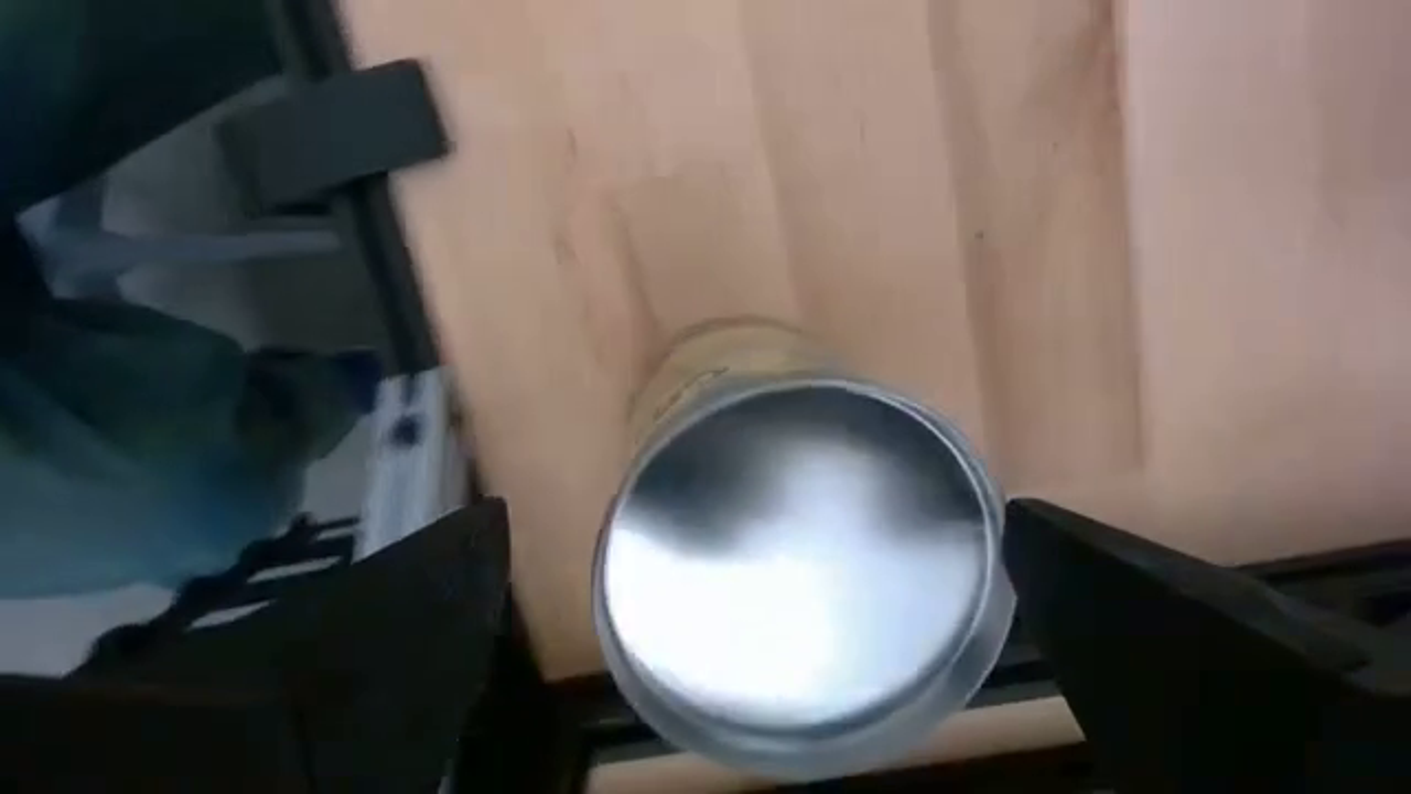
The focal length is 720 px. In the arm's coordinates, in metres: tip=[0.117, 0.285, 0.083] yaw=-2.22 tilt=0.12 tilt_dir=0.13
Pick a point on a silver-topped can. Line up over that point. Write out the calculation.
Silver-topped can: pixel (794, 563)
Spot straight below the gripper: (772, 513)
Gap right in the picture ~ 0.004 m
Gap up in the picture ~ -0.008 m
Picture right, in the arm's axes = (cos(yaw), sin(yaw)) = (cos(-2.22), sin(-2.22)) = (-0.605, -0.797)
Picture up, in the arm's axes = (-sin(yaw), cos(yaw)) = (0.797, -0.605)
Move = gap right * picture right + gap up * picture up = 0.004 * (-0.605, -0.797) + (-0.008) * (0.797, -0.605) = (-0.009, 0.002) m
Goal = tip + move = (0.117, 0.285) + (-0.009, 0.002) = (0.108, 0.287) m
Length of the move = sqrt((-0.009)**2 + 0.002**2) = 0.009 m
Lined up already (within 0.02 m)? 0.009 < 0.02, so yes
